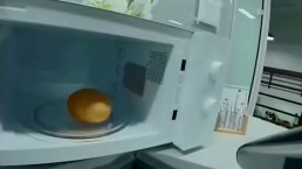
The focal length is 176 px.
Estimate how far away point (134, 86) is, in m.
0.434
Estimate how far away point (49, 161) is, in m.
0.236
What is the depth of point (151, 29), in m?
0.287
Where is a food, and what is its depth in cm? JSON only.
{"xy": [90, 107], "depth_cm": 30.5}
